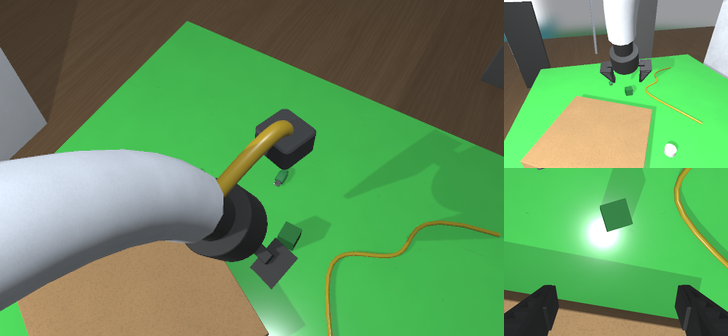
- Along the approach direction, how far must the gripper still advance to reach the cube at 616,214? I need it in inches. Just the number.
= 3.0
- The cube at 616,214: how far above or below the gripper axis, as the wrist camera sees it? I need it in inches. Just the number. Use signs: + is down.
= -0.8
